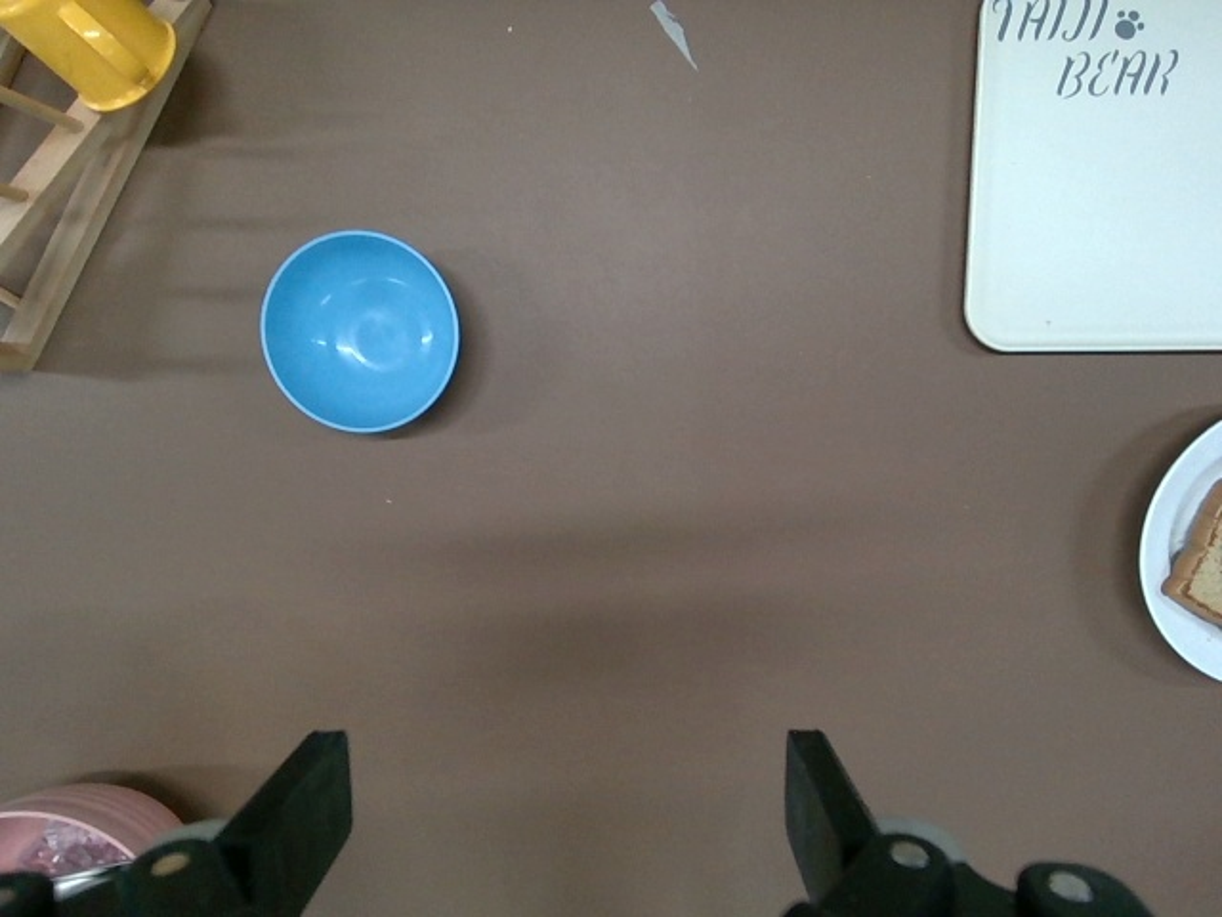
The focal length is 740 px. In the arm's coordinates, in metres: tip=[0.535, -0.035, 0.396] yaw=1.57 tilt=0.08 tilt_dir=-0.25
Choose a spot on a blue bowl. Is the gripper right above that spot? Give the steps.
Blue bowl: at (358, 314)
Spot straight below the gripper: (614, 461)
Error right in the image ~ -0.181 m
Error up in the image ~ 0.112 m
Image right, in the arm's axes = (cos(yaw), sin(yaw)) = (cos(1.57), sin(1.57)) = (0.001, 1.000)
Image up, in the arm's axes = (-sin(yaw), cos(yaw)) = (-1.000, 0.001)
Move = error right * image right + error up * image up = -0.181 * (0.001, 1.000) + 0.112 * (-1.000, 0.001) = (-0.112, -0.181) m
New position = tip + move = (0.535, -0.035) + (-0.112, -0.181) = (0.423, -0.216) m
Length of the move = sqrt((-0.112)**2 + (-0.181)**2) = 0.213 m
Lined up (within 0.02 m)? 0.213 >= 0.02, so no
